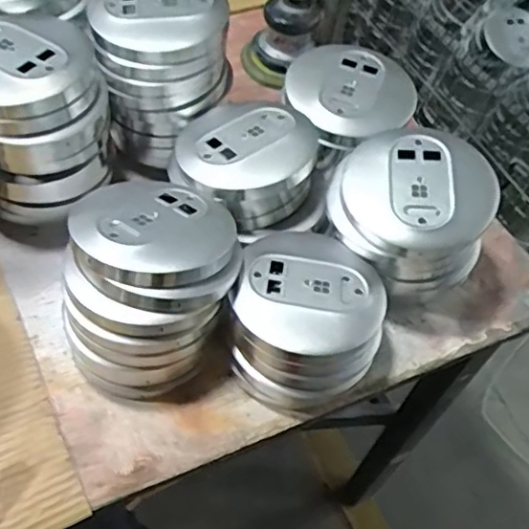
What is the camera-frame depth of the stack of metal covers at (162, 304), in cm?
54.8
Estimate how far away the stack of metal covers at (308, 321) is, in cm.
56.9
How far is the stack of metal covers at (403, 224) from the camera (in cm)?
60.5
